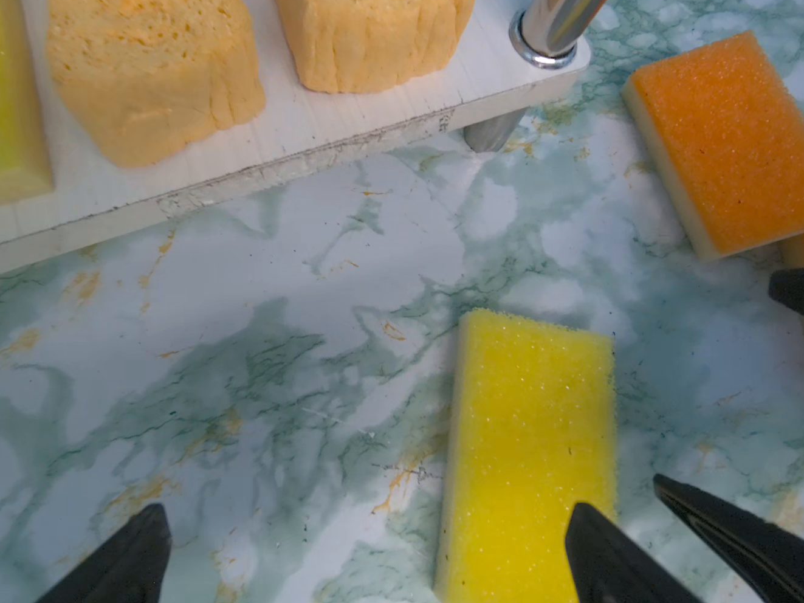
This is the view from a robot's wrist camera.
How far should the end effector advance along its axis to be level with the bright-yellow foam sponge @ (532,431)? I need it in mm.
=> 72 millimeters
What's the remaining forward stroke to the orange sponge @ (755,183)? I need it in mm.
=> 159 millimeters
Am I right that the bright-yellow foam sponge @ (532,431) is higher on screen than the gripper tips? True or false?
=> true
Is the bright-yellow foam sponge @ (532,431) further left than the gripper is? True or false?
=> false
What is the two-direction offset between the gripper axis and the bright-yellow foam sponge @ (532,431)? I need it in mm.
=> right 74 millimeters, down 45 millimeters
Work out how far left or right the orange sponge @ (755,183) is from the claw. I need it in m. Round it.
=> right 0.21 meters
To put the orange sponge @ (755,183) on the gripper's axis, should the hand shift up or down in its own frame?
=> up
